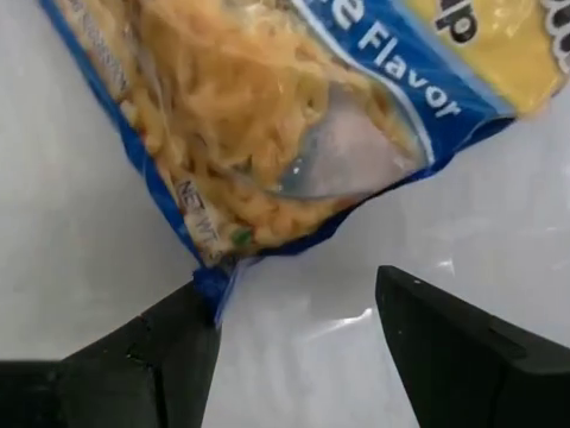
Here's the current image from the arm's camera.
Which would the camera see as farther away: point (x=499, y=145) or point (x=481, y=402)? point (x=499, y=145)
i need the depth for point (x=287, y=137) 8.7 centimeters
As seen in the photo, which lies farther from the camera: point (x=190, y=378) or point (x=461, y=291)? point (x=461, y=291)
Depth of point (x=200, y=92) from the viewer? 8.5 centimeters
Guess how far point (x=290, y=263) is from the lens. 11.7 centimeters
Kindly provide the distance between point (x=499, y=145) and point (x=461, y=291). 4.8 centimeters
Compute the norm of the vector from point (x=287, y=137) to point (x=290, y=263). 4.4 centimeters
